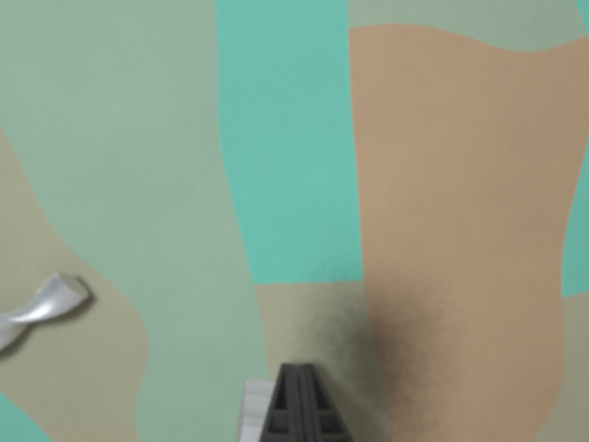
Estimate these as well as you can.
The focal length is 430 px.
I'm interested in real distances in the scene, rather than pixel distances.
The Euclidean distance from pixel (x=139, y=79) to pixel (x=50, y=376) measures 11 cm.
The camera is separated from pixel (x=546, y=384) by 17 cm.
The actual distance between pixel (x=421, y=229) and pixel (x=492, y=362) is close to 6 cm.
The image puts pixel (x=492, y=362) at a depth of 16 cm.
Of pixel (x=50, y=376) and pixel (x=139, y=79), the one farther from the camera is pixel (x=50, y=376).
